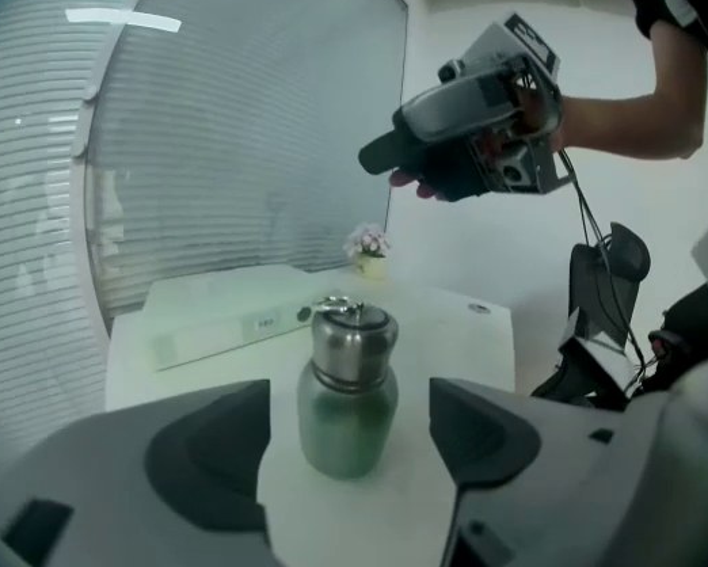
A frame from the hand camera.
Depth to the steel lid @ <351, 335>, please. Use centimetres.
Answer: 10.1 centimetres from the camera.
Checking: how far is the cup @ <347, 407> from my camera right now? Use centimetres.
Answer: It's 10.5 centimetres away.
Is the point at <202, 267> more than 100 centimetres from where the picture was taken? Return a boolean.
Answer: False
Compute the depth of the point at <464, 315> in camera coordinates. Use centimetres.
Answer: That's 47.5 centimetres.
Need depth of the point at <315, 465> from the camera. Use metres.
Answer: It's 0.126 metres away.
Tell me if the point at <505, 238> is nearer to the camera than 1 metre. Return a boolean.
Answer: True
